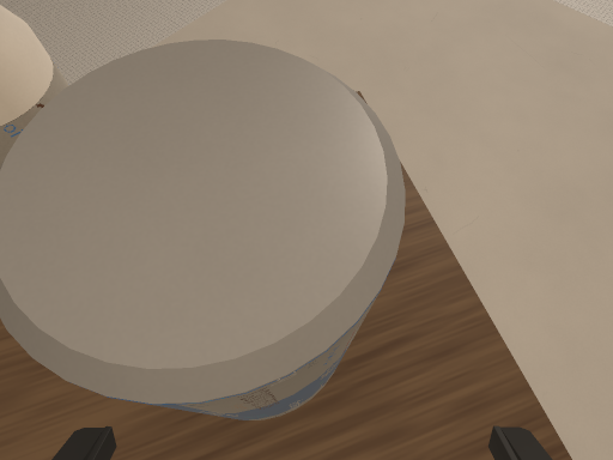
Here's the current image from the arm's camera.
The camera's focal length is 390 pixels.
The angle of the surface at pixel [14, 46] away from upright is 25°.
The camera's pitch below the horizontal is 63°.
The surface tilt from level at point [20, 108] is 89°.
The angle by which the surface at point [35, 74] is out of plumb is 0°.
